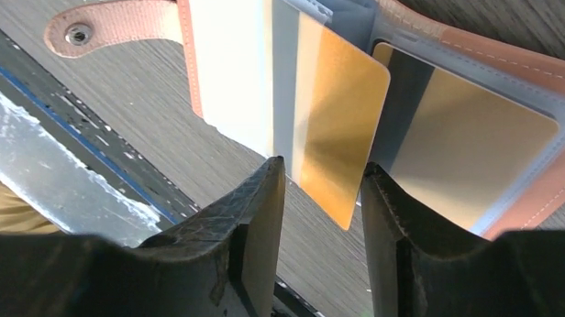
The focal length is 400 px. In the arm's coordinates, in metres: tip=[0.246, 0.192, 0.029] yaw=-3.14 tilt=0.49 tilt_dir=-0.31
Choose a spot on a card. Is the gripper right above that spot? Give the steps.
Card: at (461, 139)
Where the gripper would land: (322, 166)
Gap right in the picture ≈ 0.045 m
Gap up in the picture ≈ 0.025 m
Picture right, in the arm's axes = (cos(yaw), sin(yaw)) = (cos(-3.14), sin(-3.14)) = (-1.000, -0.002)
Picture up, in the arm's axes = (-sin(yaw), cos(yaw)) = (0.002, -1.000)
Move = gap right × picture right + gap up × picture up = 0.045 × (-1.000, -0.002) + 0.025 × (0.002, -1.000) = (-0.045, -0.025) m
Target = tip + move = (0.246, 0.192) + (-0.045, -0.025) = (0.201, 0.167) m
Distance to move = √((-0.045)² + (-0.025)²) = 0.051 m
Lined up (within 0.02 m)? 0.051 ≥ 0.02, so no
